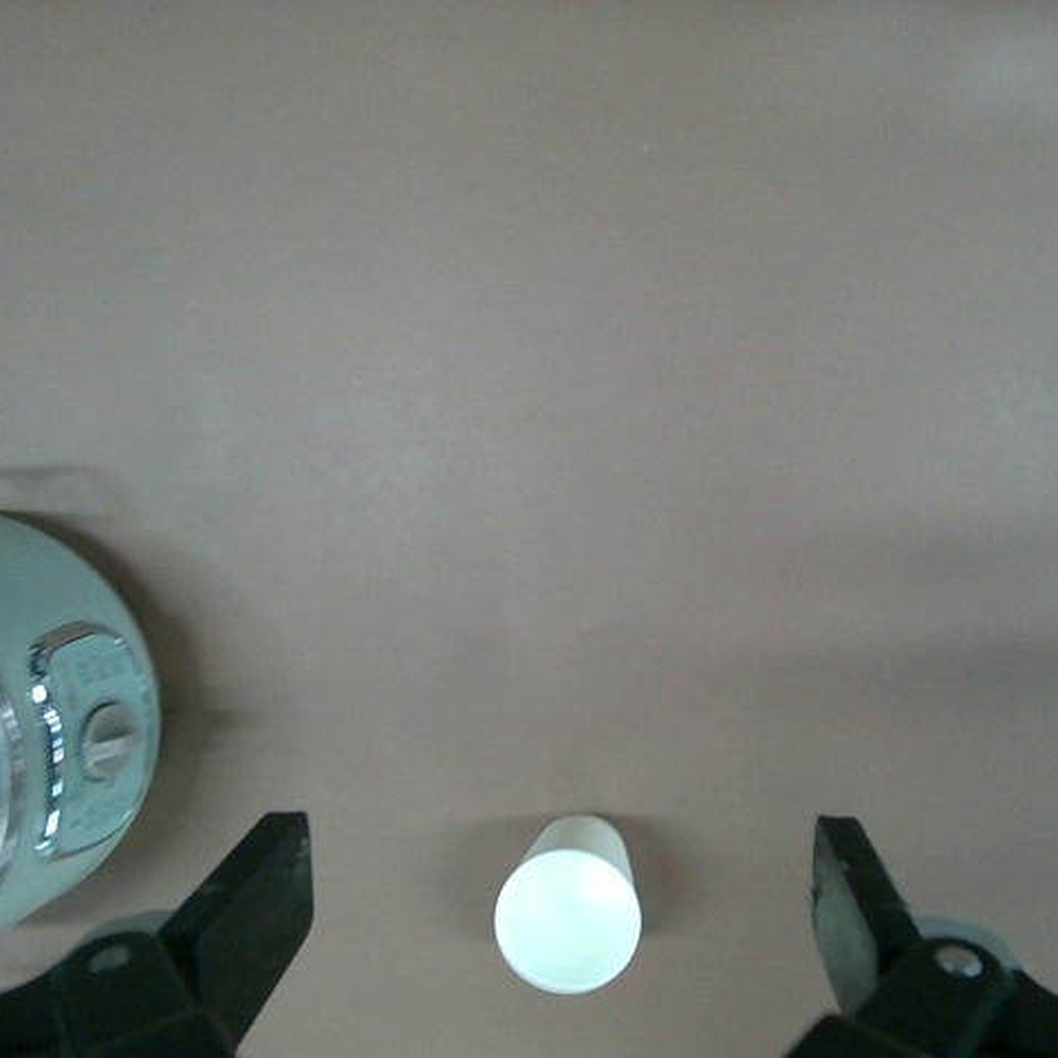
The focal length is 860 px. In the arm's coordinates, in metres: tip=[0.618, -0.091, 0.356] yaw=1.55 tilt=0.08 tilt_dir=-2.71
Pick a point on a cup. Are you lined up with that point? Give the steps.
Cup: pixel (569, 904)
Where the gripper would land: (621, 632)
Offset right in the picture: about -0.027 m
Offset up in the picture: about -0.132 m
Picture right, in the arm's axes = (cos(yaw), sin(yaw)) = (cos(1.55), sin(1.55)) = (0.021, 1.000)
Picture up, in the arm's axes = (-sin(yaw), cos(yaw)) = (-1.000, 0.021)
Move = offset right * picture right + offset up * picture up = -0.027 * (0.021, 1.000) + (-0.132) * (-1.000, 0.021) = (0.131, -0.030) m
Goal = tip + move = (0.618, -0.091) + (0.131, -0.030) = (0.749, -0.121) m
Length of the move = sqrt(0.131^2 + (-0.030)^2) = 0.134 m
Lined up (within 0.02 m)? 0.134 >= 0.02, so no
